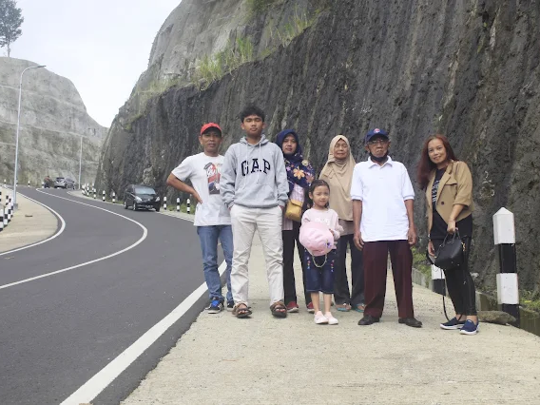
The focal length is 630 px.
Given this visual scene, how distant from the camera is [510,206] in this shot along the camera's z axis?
7.22 metres

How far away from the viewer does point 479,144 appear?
8893 mm

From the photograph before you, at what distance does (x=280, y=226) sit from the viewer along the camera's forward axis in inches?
258

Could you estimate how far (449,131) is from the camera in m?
11.4

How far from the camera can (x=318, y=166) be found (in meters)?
22.5

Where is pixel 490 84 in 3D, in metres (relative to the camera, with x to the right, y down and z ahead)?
(3.30, -1.78, 9.35)

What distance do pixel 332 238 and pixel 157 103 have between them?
43.9m

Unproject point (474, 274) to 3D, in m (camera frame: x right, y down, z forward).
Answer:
(2.67, 0.93, 8.11)

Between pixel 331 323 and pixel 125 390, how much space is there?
2.60 m

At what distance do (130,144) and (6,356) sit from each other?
51.6 m

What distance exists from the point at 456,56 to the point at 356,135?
717 centimetres

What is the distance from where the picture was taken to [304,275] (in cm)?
663

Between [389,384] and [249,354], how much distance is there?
1.28m

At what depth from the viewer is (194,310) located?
7247mm

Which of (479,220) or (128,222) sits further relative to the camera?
(128,222)

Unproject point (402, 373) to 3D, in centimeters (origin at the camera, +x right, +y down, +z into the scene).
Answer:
(92, 118, 432)

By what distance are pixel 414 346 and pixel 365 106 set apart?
1417cm

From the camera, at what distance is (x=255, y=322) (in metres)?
6.25

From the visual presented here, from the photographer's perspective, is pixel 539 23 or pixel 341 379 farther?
pixel 539 23

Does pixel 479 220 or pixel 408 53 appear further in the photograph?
pixel 408 53

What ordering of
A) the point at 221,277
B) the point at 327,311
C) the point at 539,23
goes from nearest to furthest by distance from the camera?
1. the point at 327,311
2. the point at 539,23
3. the point at 221,277

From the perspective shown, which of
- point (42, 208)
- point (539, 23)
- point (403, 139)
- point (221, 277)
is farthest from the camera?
point (42, 208)

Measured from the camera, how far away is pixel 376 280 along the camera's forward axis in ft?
20.1
